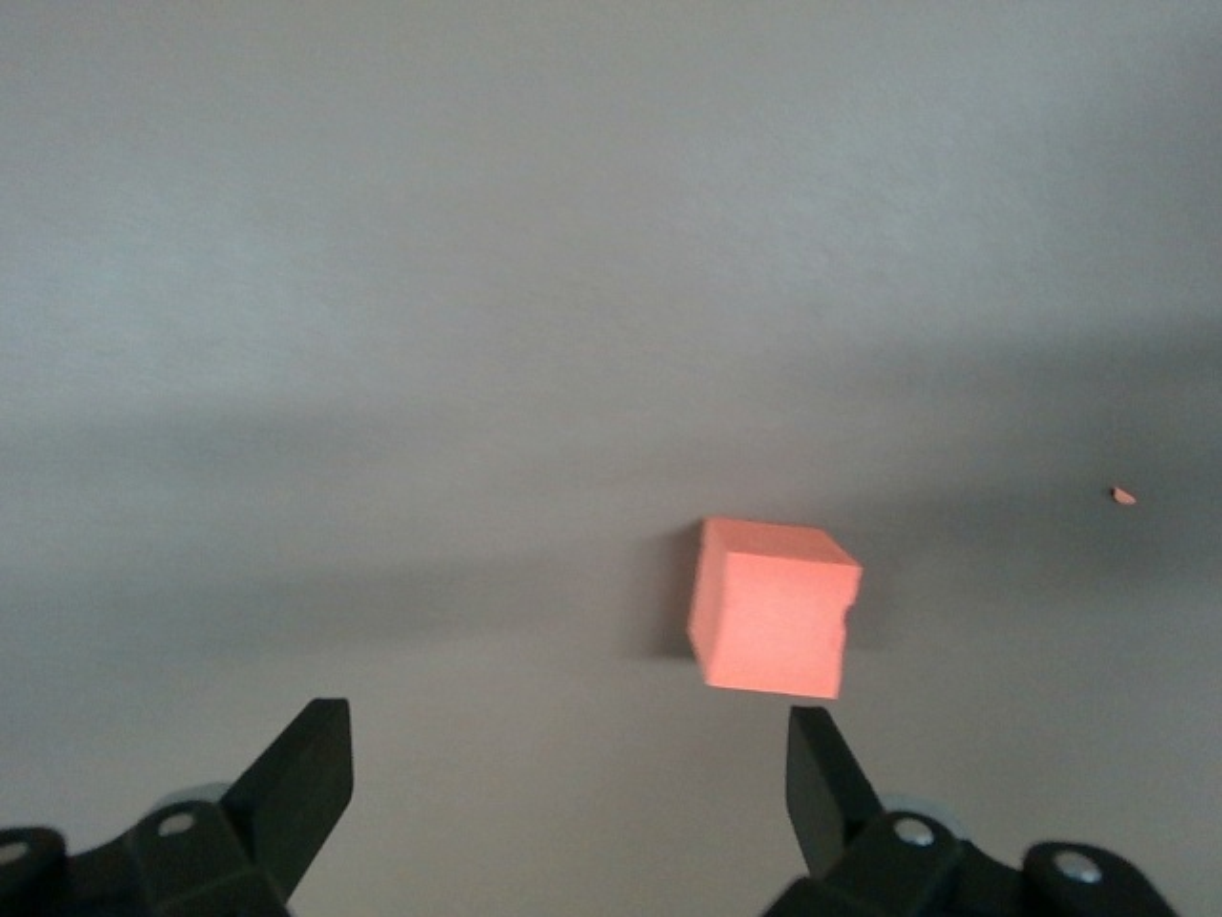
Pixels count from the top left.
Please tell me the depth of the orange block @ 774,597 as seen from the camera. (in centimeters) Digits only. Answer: 31.6
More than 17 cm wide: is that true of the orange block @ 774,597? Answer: no
